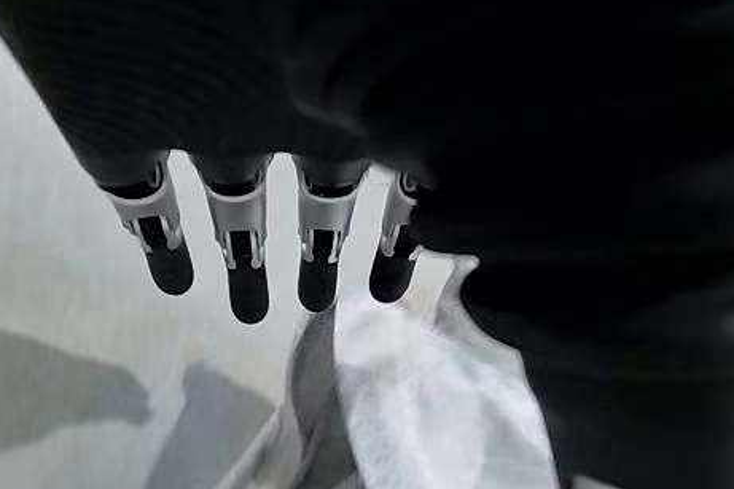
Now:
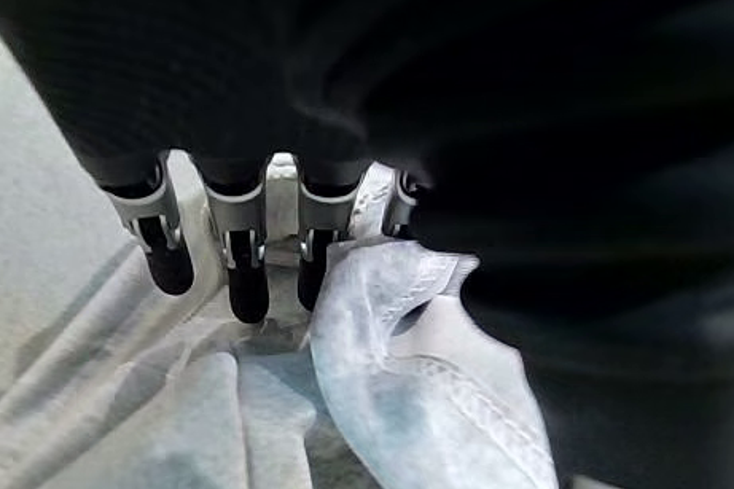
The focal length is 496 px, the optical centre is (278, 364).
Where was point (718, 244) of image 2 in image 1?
on the gripper
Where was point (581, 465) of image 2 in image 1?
on the gripper
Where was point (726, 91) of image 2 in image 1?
on the gripper
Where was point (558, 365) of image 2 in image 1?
on the gripper
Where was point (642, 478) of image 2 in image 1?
on the gripper
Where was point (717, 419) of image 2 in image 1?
on the gripper
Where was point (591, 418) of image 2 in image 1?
on the gripper
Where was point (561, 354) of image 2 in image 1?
on the gripper
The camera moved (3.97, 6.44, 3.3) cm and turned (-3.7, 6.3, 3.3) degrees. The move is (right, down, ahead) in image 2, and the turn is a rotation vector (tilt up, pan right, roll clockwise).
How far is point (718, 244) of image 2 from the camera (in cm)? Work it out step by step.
Same point in image 1: it moves with the camera, so can't triangulate
Estimated depth: about 4.5 cm
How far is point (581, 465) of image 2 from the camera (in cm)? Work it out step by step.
Same point in image 1: it moves with the camera, so can't triangulate
Estimated depth: about 6.5 cm
